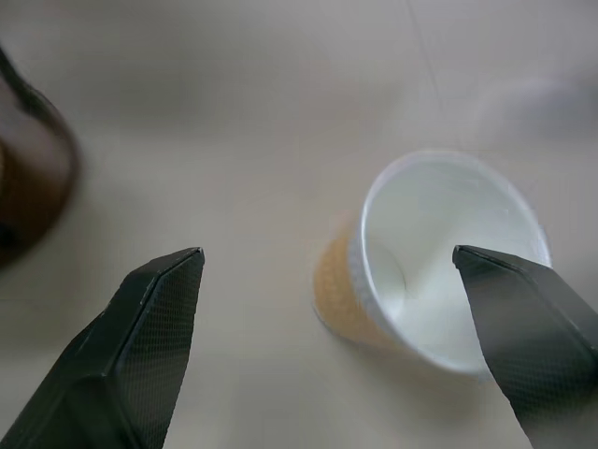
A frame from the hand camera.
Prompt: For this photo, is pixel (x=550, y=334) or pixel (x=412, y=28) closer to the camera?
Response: pixel (x=550, y=334)

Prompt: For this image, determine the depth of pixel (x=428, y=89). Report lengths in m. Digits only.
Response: 0.288

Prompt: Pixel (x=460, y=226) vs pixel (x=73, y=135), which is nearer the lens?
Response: pixel (x=460, y=226)

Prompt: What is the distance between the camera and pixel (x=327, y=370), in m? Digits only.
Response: 0.193

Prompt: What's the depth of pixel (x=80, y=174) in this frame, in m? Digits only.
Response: 0.191

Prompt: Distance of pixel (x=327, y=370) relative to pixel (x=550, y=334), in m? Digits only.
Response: 0.143

